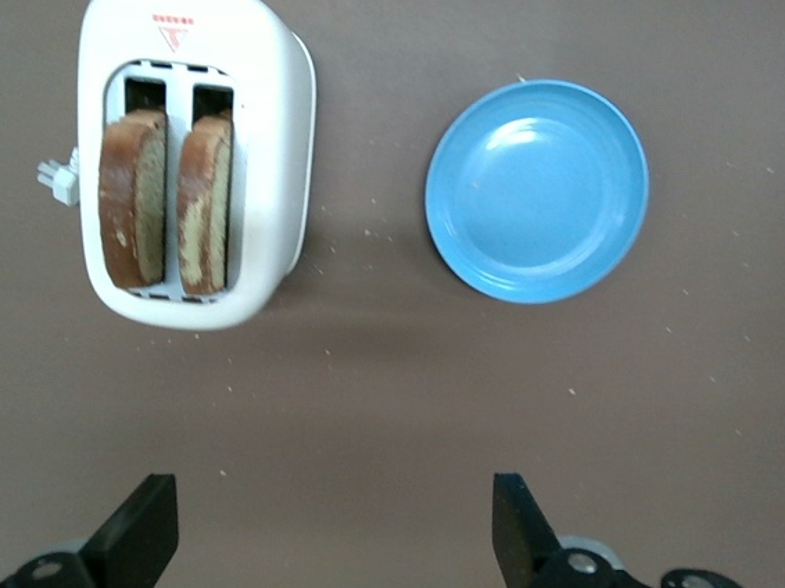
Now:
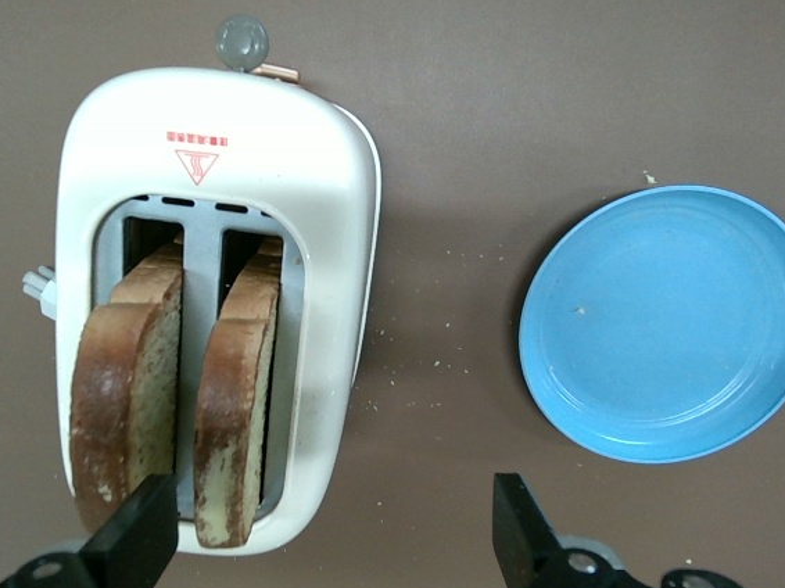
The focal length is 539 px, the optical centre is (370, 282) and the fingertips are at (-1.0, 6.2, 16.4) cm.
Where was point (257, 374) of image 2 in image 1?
[216, 162]
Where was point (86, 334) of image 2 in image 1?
[106, 135]
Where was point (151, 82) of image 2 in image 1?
out of view
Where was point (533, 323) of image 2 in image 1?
[437, 195]
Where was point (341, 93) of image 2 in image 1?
[283, 17]
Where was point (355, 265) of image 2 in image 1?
[285, 115]
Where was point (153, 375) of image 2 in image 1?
[149, 175]
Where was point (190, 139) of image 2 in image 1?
[168, 19]
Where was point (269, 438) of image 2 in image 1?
[229, 239]
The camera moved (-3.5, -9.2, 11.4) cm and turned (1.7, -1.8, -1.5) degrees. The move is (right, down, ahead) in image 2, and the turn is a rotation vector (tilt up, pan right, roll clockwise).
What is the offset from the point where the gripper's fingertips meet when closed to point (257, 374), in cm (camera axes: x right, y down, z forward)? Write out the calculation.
In image 1: (216, 162)
Lens distortion: small
Without the rotation = (216, 162) rotated by (-1.7, 1.8, 1.5) degrees = (238, 176)
Disparity in y = 176 − 374 = -198 px
Pixels from centre = 176 − 282 = -106 px
Depth = (focal length × move down − pixels from centre × move ahead) / disparity = (539 × (-9.2) − (-106) × 11.4) / (-198) = (-4958.8 − (-1208.4)) / (-198) = -3750.4 / (-198) = 18.9 cm
Right of the camera = (x − centre x) × depth / focal length = (257 − 370) × 18.9 / 539 = -4.0 cm
Down from the camera = (y − centre y) × depth / focal length = (374 − 282) × 18.9 / 539 = 3.2 cm
Offset = (right, down, depth) − fingertips = (-4.0, 3.2, 18.9) − (-1.0, 6.2, 16.4) = (-3.0, -3.0, 2.5) cm
If I closed now, would that point be between the fingertips? no
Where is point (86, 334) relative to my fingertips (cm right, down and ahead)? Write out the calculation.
In image 1: (106, 135)
Lens distortion: small
Without the rotation = (106, 135) rotated by (-1.7, 1.8, 1.5) degrees = (132, 148)
Disparity in y = 148 − 334 = -186 px
Pixels from centre = 148 − 282 = -134 px
Depth = (focal length × move down − pixels from centre × move ahead) / disparity = (539 × (-9.2) − (-134) × 11.4) / (-186) = (-4958.8 − (-1527.6)) / (-186) = -3431.2 / (-186) = 18.4 cm
Right of the camera = (x − centre x) × depth / focal length = (86 − 370) × 18.4 / 539 = -9.7 cm
Down from the camera = (y − centre y) × depth / focal length = (334 − 282) × 18.4 / 539 = 1.8 cm
Offset = (right, down, depth) − fingertips = (-9.7, 1.8, 18.4) − (-1.0, 6.2, 16.4) = (-8.7, -4.4, 2.0) cm
If I closed now, would that point be between the fingertips? no
